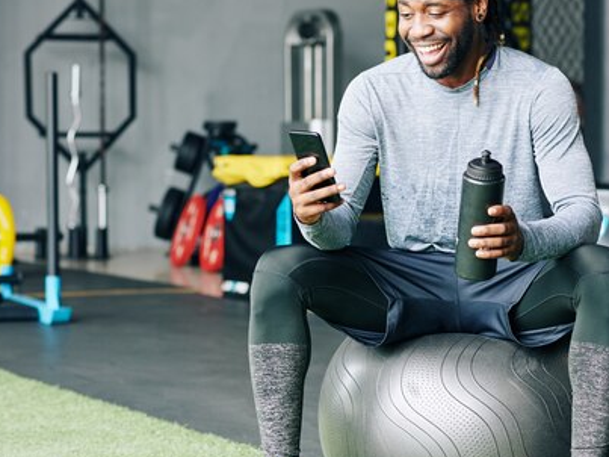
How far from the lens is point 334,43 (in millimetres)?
8678

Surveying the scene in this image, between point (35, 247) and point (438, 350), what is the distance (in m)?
6.97

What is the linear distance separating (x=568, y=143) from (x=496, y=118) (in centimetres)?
14

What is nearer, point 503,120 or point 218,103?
point 503,120

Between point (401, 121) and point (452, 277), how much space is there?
292 millimetres

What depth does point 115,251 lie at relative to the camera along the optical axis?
9480 millimetres

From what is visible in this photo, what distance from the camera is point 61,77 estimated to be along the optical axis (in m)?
9.44

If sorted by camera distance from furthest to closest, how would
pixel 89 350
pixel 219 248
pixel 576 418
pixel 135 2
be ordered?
pixel 135 2 → pixel 219 248 → pixel 89 350 → pixel 576 418

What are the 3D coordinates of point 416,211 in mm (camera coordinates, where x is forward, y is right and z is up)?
(2613, 199, 31)

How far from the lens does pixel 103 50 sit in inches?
364

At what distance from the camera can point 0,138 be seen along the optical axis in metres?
9.83

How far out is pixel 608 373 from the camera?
7.66ft

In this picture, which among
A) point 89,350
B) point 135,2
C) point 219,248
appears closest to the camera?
point 89,350

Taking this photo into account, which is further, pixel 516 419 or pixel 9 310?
pixel 9 310

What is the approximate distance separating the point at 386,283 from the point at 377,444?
0.92ft

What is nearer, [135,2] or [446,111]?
[446,111]

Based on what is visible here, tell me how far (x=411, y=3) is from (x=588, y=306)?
60 cm

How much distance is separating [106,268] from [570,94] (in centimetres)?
595

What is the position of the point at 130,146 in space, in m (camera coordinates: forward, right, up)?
(9.62, -1.13, 0.53)

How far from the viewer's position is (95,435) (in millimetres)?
3478

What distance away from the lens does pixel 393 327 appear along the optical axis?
2.52 meters

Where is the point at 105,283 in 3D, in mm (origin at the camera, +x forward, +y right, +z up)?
(7378, -992, -275)

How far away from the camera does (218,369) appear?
15.0 ft
